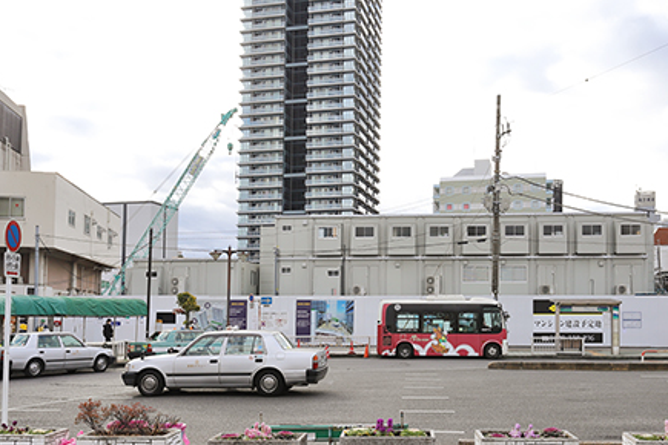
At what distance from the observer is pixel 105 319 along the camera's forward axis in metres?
50.9

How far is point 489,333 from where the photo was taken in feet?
118

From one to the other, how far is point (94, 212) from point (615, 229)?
4415 centimetres

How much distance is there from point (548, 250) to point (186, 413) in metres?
50.3

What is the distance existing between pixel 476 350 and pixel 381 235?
28584 mm

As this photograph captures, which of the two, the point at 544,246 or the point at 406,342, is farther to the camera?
the point at 544,246

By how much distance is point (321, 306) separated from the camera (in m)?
48.9

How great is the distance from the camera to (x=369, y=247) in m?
64.1

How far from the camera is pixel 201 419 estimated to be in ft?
47.3

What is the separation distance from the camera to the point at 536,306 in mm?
45112

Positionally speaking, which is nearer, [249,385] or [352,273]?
[249,385]

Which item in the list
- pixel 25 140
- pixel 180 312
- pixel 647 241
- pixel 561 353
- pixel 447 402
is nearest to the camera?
pixel 447 402

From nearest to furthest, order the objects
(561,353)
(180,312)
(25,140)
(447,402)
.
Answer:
1. (447,402)
2. (561,353)
3. (180,312)
4. (25,140)

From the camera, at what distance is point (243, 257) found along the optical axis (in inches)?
2680

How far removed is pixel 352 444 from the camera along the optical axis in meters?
8.63

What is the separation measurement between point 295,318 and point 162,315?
9.16 meters

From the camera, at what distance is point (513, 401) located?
17183mm

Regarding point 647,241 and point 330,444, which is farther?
point 647,241

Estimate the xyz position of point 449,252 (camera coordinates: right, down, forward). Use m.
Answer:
(9.48, 2.47, 63.01)

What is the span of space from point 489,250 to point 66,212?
33.4m

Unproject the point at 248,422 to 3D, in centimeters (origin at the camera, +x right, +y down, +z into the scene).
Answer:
(-153, 358, 1387)

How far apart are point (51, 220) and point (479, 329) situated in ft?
111

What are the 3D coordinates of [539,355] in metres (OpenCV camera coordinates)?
(9.20, 5.94, 34.23)
